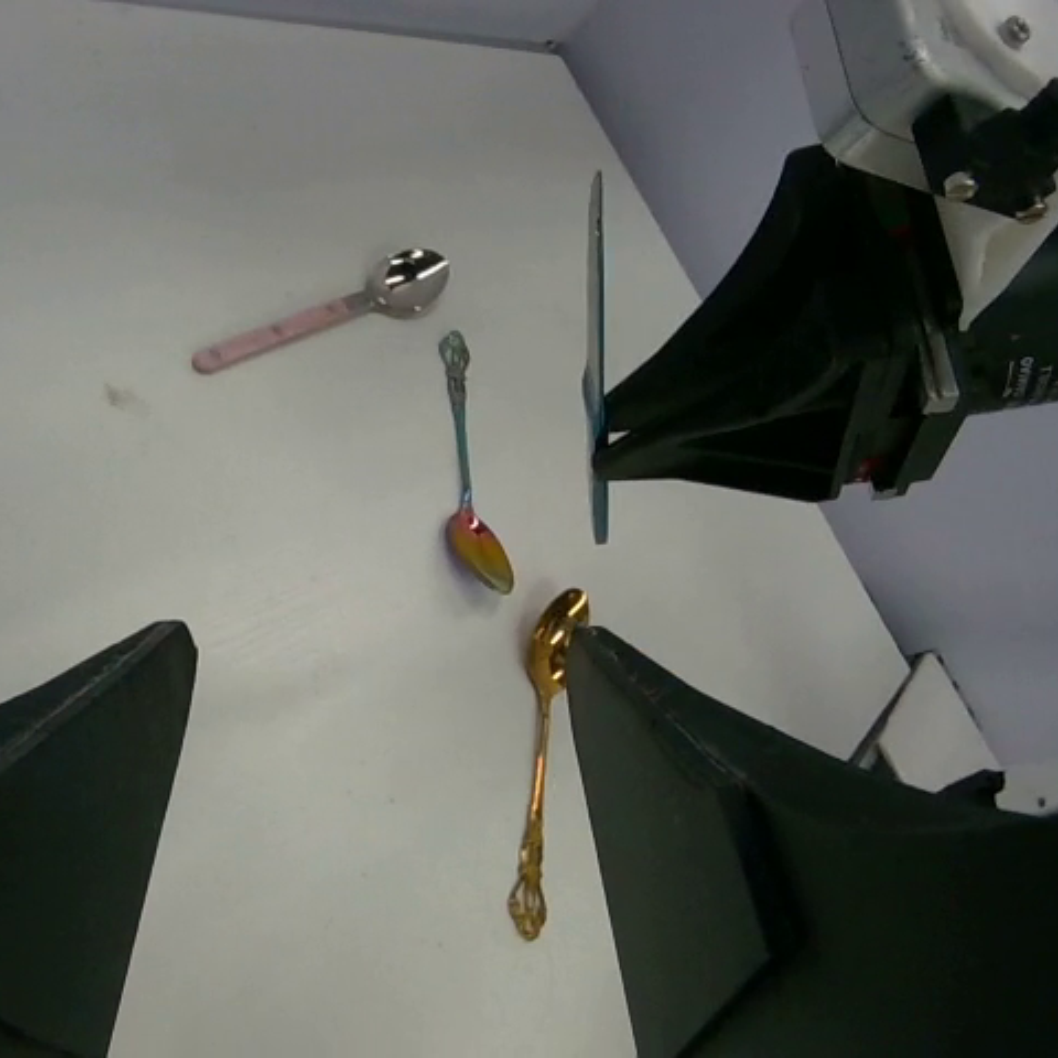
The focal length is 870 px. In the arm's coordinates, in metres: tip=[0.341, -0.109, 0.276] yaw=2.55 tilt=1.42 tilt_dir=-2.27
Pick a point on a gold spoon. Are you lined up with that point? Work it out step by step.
Gold spoon: pixel (541, 761)
Where the gripper would land if it went straight down: (22, 846)
Offset right in the picture ≈ 0.273 m
Offset up in the picture ≈ 0.074 m
Picture right, in the arm's axes = (cos(yaw), sin(yaw)) = (cos(2.55), sin(2.55)) = (-0.830, 0.558)
Picture up, in the arm's axes = (-sin(yaw), cos(yaw)) = (-0.558, -0.830)
Move = offset right × picture right + offset up × picture up = 0.273 × (-0.830, 0.558) + 0.074 × (-0.558, -0.830) = (-0.268, 0.091) m
Target = tip + move = (0.341, -0.109) + (-0.268, 0.091) = (0.073, -0.018) m
Distance to move = √((-0.268)² + 0.091²) = 0.283 m
Lined up (within 0.02 m)? 0.283 ≥ 0.02, so no
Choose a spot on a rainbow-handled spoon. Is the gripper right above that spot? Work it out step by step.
Rainbow-handled spoon: pixel (466, 474)
Where the gripper would land if it went straight down: (22, 846)
Offset right in the picture ≈ 0.218 m
Offset up in the picture ≈ 0.249 m
Picture right, in the arm's axes = (cos(yaw), sin(yaw)) = (cos(2.55), sin(2.55)) = (-0.830, 0.558)
Picture up, in the arm's axes = (-sin(yaw), cos(yaw)) = (-0.558, -0.830)
Move = offset right × picture right + offset up × picture up = 0.218 × (-0.830, 0.558) + 0.249 × (-0.558, -0.830) = (-0.320, -0.085) m
Target = tip + move = (0.341, -0.109) + (-0.320, -0.085) = (0.021, -0.194) m
Distance to move = √((-0.320)² + (-0.085)²) = 0.331 m
Lined up (within 0.02 m)? 0.331 ≥ 0.02, so no
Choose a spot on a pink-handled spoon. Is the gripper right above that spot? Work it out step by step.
Pink-handled spoon: pixel (316, 325)
Where the gripper would land if it went straight down: (22, 846)
Offset right in the picture ≈ 0.101 m
Offset up in the picture ≈ 0.311 m
Picture right, in the arm's axes = (cos(yaw), sin(yaw)) = (cos(2.55), sin(2.55)) = (-0.830, 0.558)
Picture up, in the arm's axes = (-sin(yaw), cos(yaw)) = (-0.558, -0.830)
Move = offset right × picture right + offset up × picture up = 0.101 × (-0.830, 0.558) + 0.311 × (-0.558, -0.830) = (-0.257, -0.202) m
Target = tip + move = (0.341, -0.109) + (-0.257, -0.202) = (0.084, -0.311) m
Distance to move = √((-0.257)² + (-0.202)²) = 0.327 m
Lined up (within 0.02 m)? 0.327 ≥ 0.02, so no
